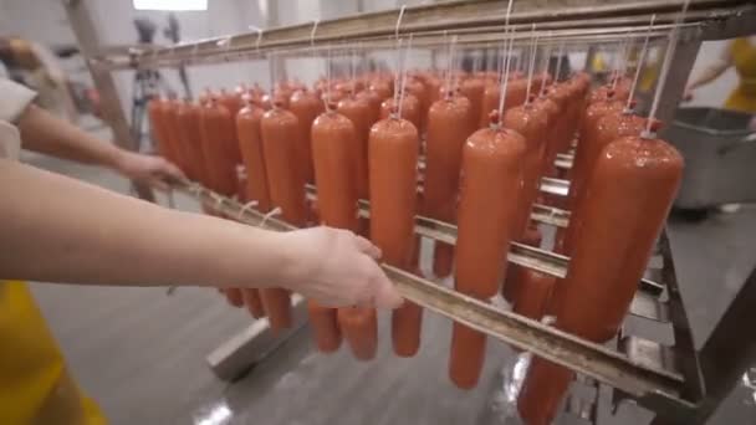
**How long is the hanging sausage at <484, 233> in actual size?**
414mm

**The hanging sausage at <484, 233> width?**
79mm

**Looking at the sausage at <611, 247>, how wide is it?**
101mm

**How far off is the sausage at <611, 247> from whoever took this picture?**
507mm

